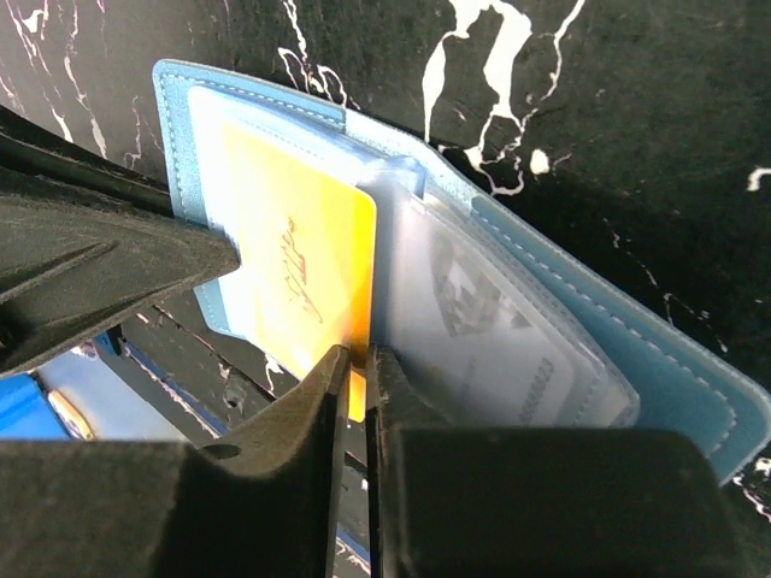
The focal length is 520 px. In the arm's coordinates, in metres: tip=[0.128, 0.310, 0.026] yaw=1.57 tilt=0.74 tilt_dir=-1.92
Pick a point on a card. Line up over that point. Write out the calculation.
Card: at (305, 223)
Going straight down, the gripper lands at: (355, 356)
Gap right in the picture ≈ -0.014 m
Gap up in the picture ≈ 0.039 m
Picture right, in the arm's axes = (cos(yaw), sin(yaw)) = (cos(1.57), sin(1.57)) = (0.001, 1.000)
Picture up, in the arm's axes = (-sin(yaw), cos(yaw)) = (-1.000, 0.001)
Move = gap right · picture right + gap up · picture up = -0.014 · (0.001, 1.000) + 0.039 · (-1.000, 0.001) = (-0.039, -0.014) m
New position = tip + move = (0.128, 0.310) + (-0.039, -0.014) = (0.089, 0.296) m
Distance to move = √((-0.039)² + (-0.014)²) = 0.041 m
Already lined up (within 0.02 m)? 0.041 ≥ 0.02, so no
